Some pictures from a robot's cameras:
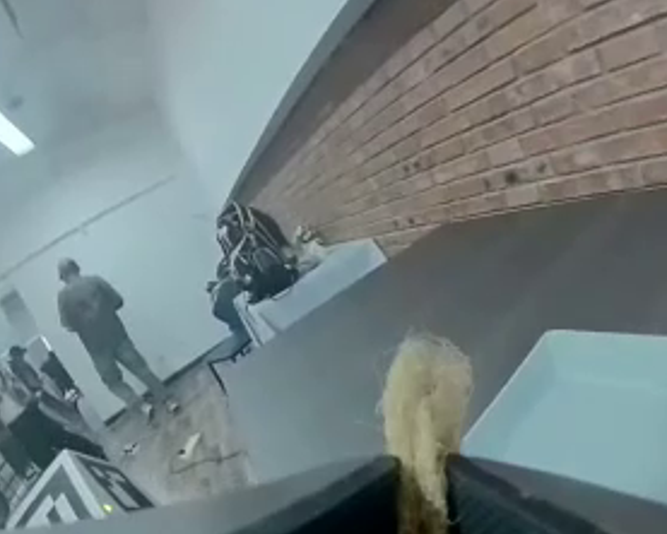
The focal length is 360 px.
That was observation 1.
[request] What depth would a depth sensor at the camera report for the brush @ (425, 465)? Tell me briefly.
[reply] Roughly 9.6 centimetres from the viewpoint.
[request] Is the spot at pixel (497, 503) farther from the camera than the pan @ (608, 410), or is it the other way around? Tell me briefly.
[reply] Looks like the pan @ (608, 410).
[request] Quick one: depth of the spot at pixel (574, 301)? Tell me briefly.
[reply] The depth is 37.5 centimetres.
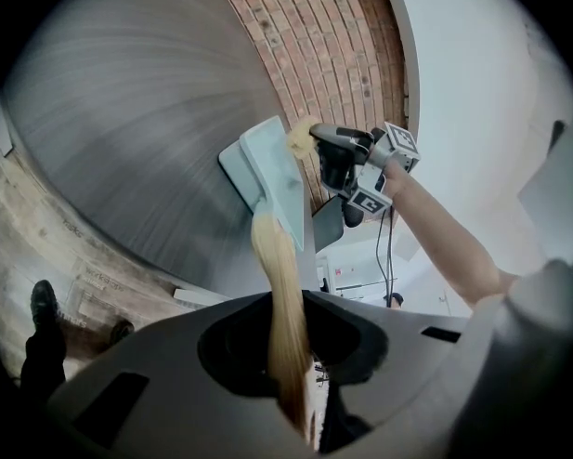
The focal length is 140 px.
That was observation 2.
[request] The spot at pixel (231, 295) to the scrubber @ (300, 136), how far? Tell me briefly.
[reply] Just about 24.2 centimetres.
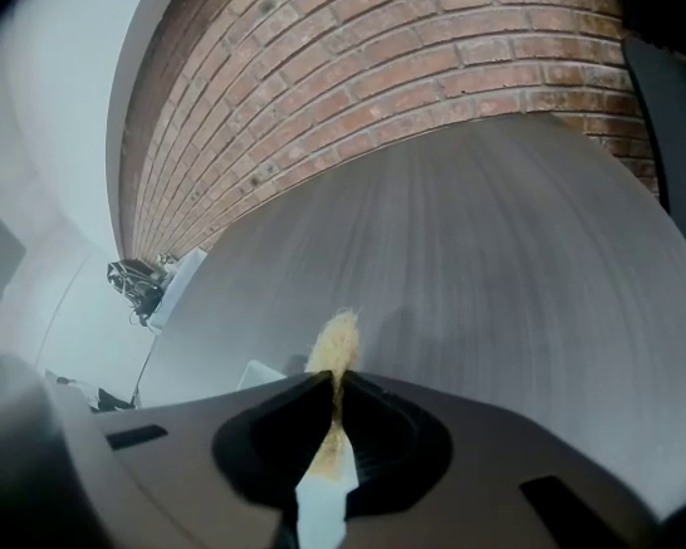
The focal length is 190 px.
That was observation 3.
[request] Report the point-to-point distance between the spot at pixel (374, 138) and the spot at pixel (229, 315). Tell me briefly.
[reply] My estimate is 51.4 centimetres.
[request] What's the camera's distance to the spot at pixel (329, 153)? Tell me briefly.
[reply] About 47.1 centimetres.
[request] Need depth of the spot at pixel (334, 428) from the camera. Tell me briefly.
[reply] Maybe 10.1 centimetres.
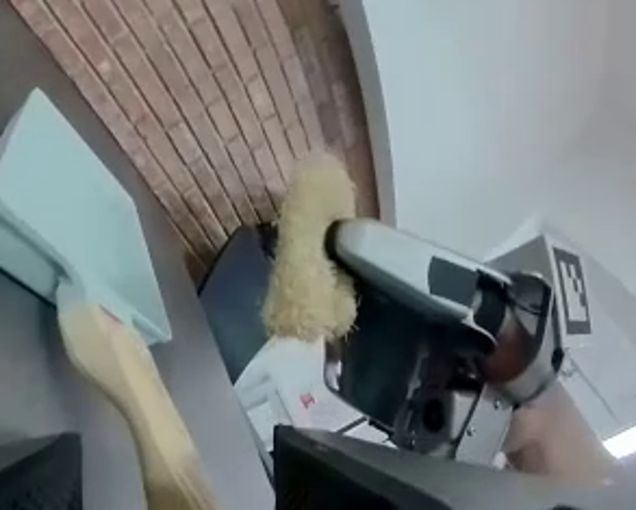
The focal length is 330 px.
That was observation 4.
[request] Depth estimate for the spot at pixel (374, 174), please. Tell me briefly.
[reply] It's roughly 125.7 centimetres from the lens.
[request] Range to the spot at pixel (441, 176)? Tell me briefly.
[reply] 124.8 centimetres from the camera.
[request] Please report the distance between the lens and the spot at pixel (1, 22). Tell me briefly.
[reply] The spot at pixel (1, 22) sits about 27.5 centimetres away.
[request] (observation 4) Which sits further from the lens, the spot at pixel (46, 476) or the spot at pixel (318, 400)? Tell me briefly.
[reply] The spot at pixel (318, 400) is farther.
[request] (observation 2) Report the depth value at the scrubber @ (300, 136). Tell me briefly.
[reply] Roughly 20.6 centimetres.
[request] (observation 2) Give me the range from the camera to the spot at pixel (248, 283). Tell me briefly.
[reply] The camera is 14.0 centimetres from the spot at pixel (248, 283).
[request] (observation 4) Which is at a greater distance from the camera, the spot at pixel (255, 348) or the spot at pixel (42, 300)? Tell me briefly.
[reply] The more distant is the spot at pixel (255, 348).
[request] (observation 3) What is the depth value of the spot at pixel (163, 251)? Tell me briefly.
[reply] Estimated at 135.0 centimetres.
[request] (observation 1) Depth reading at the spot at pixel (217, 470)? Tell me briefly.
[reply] The depth is 191.6 centimetres.
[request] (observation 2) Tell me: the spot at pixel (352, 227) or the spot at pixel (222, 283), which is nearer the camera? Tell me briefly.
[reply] I'd say the spot at pixel (222, 283).
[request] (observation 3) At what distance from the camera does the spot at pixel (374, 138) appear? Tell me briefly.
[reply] Its depth is about 41.1 centimetres.
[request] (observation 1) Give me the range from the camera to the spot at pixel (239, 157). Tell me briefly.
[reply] About 224.9 centimetres.
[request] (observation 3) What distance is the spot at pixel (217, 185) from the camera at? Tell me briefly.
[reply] Depth: 63.5 centimetres.
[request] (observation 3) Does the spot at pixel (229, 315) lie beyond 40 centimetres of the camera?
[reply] No.
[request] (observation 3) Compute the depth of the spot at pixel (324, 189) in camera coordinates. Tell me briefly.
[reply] 43.1 centimetres or so.
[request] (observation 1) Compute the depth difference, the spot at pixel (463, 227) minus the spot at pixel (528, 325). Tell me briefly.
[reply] About 56.2 centimetres.
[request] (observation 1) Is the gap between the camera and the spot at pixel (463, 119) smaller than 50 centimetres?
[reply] No.
